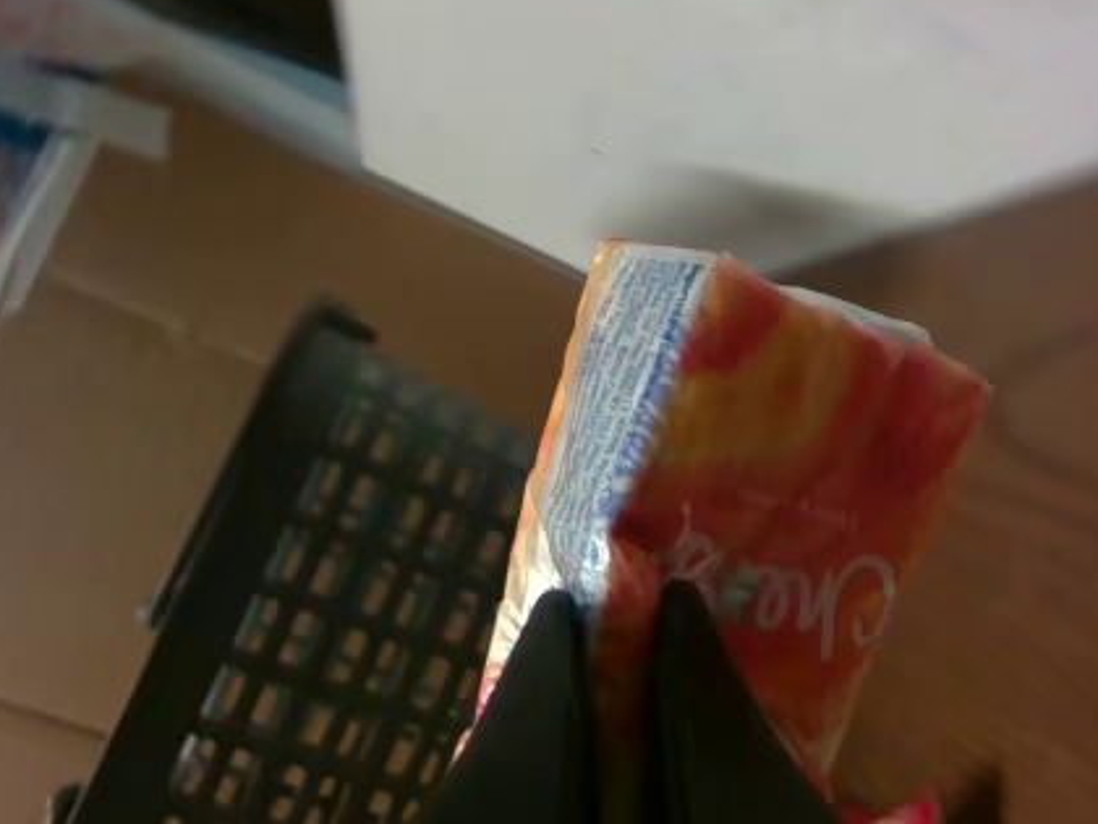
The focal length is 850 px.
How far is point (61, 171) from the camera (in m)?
0.830
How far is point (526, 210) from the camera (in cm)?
79.0
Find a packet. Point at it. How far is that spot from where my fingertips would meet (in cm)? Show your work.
Where the fingertips would meet: pixel (602, 661), depth ≈ 9.5 cm
Packet: pixel (759, 422), depth ≈ 9.2 cm
Ahead = object depth - fingertip depth = 9.2 - 9.5 = -0.3 cm
Right of the fingertips ≈ 1.7 cm
Down from the fingertips ≈ -2.7 cm
Total distance = √(ahead² + right² + down²) = √((-0.3)² + 1.7² + (-2.7)²) = 3.2 cm
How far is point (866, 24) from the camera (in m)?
0.330
